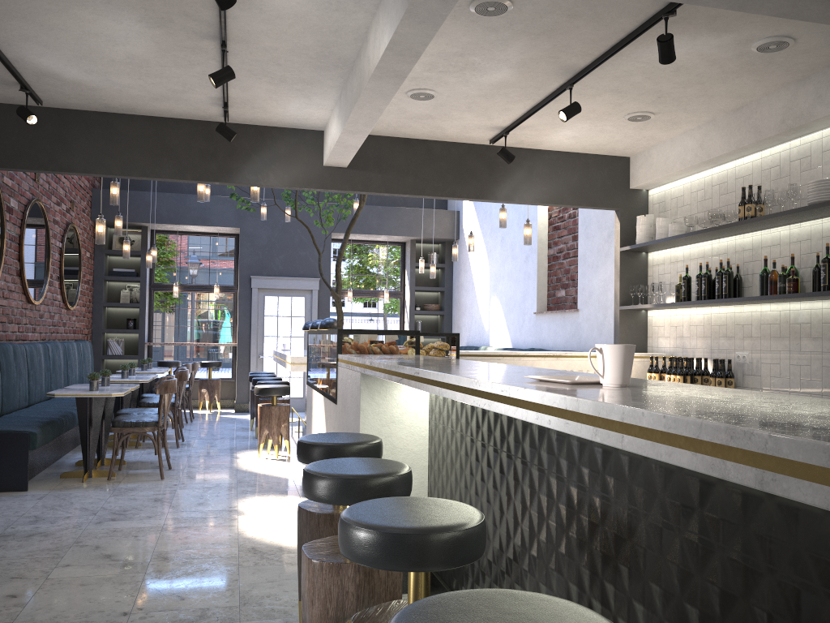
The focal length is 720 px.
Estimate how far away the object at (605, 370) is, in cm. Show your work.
Edges: (528, 376), (631, 376)
True span ≈ 24.8 cm
Apparent span = 631 − 528 = 103 px
Depth = focal length × true span / apparent span = 720 × 24.8 / 103 = 173.4 cm
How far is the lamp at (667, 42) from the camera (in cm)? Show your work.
Edges: (664, 15), (669, 64)
True span ≈ 25.7 cm
Apparent span = √((669 − 664)² + (64 − 15)²) = 49 px
Depth = focal length × true span / apparent span = 720 × 25.7 / 49 = 377.6 cm
